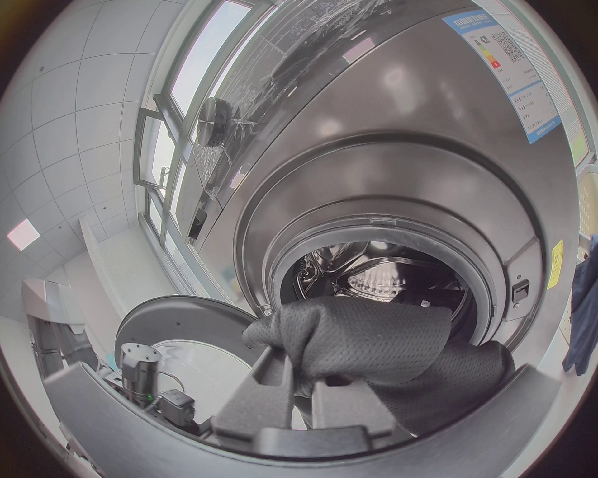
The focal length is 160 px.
Prompt: Depth to pixel x=268, y=213, please.
A: 265 mm
B: 188 mm
Response: B

Prompt: How far into the scene is pixel x=201, y=354, counting from the camera?
A: 149 mm
B: 234 mm
C: 60 mm
D: 95 mm
Response: B

Prompt: How far is pixel x=268, y=213 located from pixel x=354, y=139?
A: 121 mm
B: 57 mm
Response: A

Prompt: How far does the camera sit from pixel x=298, y=102?
A: 195 mm
B: 106 mm
Response: B

Prompt: camera to pixel x=243, y=174 longer than camera to pixel x=354, y=139?
A: No
B: Yes
Response: B

